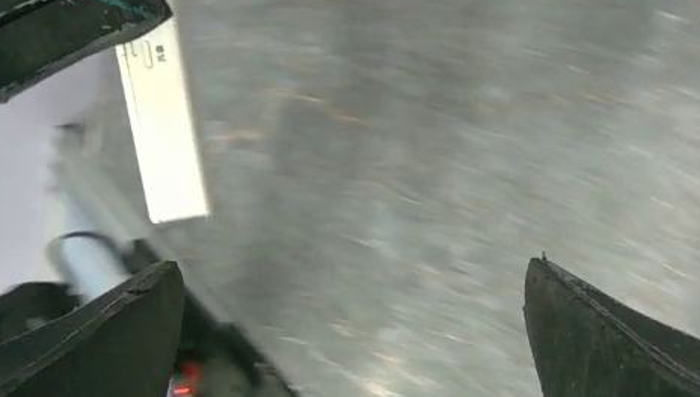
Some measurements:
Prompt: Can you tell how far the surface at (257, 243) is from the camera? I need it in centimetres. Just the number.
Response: 44.8

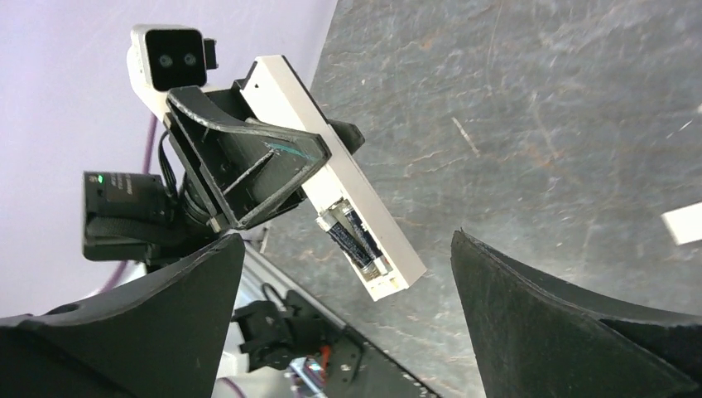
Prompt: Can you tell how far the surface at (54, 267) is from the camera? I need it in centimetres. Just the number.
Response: 58.4

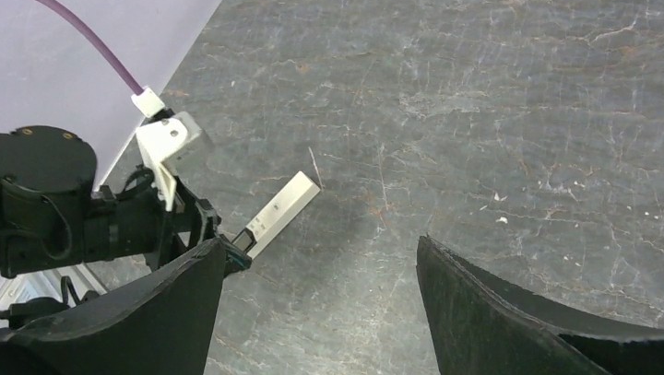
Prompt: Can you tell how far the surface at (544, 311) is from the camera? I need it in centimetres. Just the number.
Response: 8.0

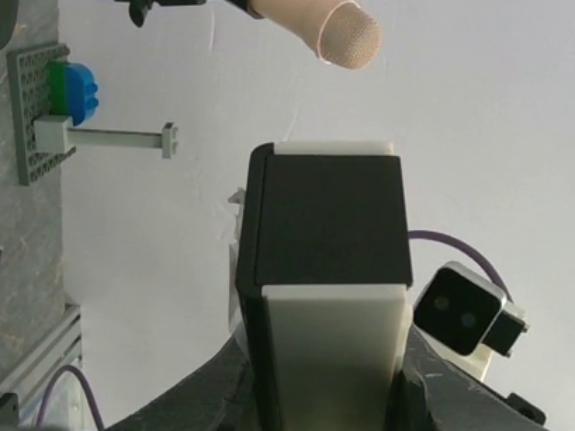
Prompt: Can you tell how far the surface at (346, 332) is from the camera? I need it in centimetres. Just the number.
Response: 8.3

